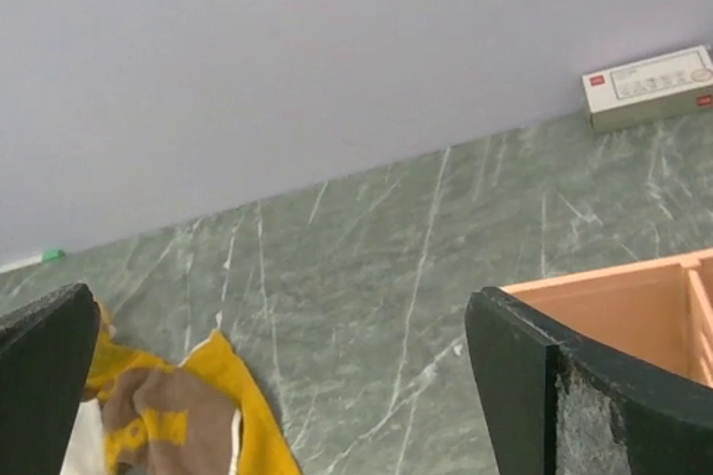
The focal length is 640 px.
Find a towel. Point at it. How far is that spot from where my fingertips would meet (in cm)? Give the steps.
Where the fingertips would meet: pixel (279, 302), depth ~ 14.9 cm
Towel: pixel (190, 427), depth ~ 60.8 cm
Forward = object depth - fingertip depth = 60.8 - 14.9 = 45.9 cm
Right of the fingertips ~ -10.3 cm
Down from the fingertips ~ 17.7 cm
Straight-line distance = sqrt(forward**2 + right**2 + down**2) = sqrt(45.9**2 + (-10.3)**2 + 17.7**2) = 50.3 cm
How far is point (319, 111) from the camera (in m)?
0.70
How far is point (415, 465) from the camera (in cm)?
51.4
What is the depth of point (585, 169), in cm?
61.7
